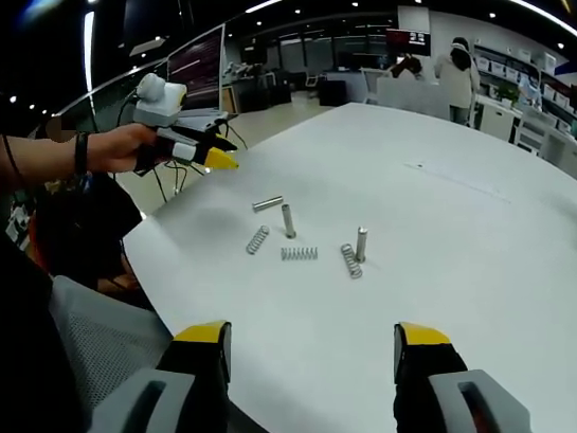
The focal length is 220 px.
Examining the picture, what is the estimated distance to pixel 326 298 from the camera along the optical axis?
262mm

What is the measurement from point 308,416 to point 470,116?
2887mm

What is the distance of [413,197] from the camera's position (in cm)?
38.6

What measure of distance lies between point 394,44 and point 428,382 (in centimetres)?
365.4

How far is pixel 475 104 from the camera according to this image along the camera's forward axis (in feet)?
5.402

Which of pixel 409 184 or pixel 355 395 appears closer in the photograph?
pixel 355 395

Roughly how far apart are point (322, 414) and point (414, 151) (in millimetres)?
630

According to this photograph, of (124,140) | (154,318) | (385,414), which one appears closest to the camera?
(385,414)

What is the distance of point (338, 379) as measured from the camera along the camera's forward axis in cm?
18.1

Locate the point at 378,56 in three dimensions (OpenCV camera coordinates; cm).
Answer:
(182.5, -348.7, 363.4)

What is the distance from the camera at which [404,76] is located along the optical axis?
1.747 metres

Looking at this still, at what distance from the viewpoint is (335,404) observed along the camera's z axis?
0.159 meters

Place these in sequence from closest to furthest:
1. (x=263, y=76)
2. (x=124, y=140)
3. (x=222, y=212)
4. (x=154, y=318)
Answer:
(x=124, y=140) → (x=154, y=318) → (x=222, y=212) → (x=263, y=76)

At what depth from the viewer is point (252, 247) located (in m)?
0.348

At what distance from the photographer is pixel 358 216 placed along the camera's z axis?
0.367 meters

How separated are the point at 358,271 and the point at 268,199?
0.785ft

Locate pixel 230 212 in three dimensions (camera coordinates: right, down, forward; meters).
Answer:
(-0.116, -0.009, 0.435)

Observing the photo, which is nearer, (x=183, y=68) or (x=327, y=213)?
(x=327, y=213)

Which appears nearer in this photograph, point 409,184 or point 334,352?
point 334,352

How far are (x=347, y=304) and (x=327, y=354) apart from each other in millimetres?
67

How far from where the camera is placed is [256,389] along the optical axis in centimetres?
18.4

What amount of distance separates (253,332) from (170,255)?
0.224 m

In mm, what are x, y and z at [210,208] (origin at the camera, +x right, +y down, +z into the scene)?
(-168, -19, 460)
